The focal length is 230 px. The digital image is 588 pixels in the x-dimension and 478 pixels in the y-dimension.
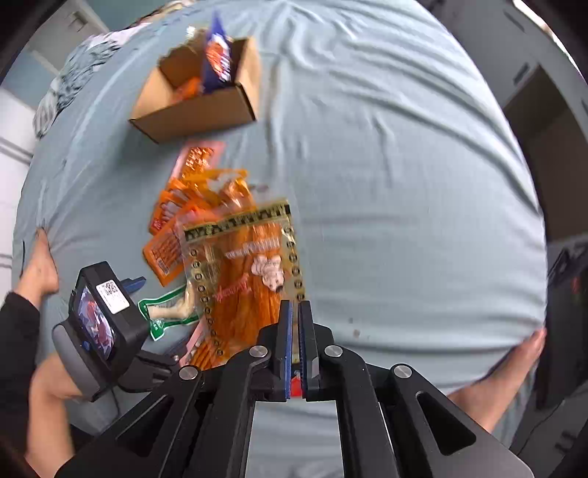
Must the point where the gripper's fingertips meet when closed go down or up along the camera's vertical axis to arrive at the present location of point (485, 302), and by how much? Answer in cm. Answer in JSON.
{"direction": "down", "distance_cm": 4.0}

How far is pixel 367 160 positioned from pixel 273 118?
175 millimetres

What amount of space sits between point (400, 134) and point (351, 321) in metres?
0.297

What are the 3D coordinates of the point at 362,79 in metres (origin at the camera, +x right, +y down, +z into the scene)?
(0.145, -0.338, 0.356)

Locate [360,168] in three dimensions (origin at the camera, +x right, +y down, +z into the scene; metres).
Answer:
(0.102, -0.115, 0.313)

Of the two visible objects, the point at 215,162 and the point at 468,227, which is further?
the point at 215,162

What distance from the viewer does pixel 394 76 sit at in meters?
0.345

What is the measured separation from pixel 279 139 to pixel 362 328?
310mm

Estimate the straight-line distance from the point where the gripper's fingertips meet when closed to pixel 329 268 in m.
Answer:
0.169

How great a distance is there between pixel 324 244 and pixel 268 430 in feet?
0.902

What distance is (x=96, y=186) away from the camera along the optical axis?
432 mm

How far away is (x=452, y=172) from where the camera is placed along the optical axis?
0.279 metres

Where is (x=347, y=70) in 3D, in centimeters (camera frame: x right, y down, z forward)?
(12.0, -37.3, 36.9)

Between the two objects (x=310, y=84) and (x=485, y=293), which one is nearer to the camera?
(x=485, y=293)

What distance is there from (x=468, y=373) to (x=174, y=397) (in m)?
0.349

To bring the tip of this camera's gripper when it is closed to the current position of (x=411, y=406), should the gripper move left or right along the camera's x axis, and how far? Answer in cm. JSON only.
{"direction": "right", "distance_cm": 3.2}

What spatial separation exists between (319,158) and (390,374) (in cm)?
32.3

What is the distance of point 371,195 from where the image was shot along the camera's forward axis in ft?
0.986

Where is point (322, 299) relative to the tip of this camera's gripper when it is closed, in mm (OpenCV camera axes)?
(39, 28, 153)

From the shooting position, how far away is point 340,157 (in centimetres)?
32.4

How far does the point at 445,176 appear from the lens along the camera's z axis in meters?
0.280

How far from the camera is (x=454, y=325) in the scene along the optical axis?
0.235 meters

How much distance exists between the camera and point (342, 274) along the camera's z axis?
0.935 ft

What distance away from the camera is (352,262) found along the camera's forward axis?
11.25 inches
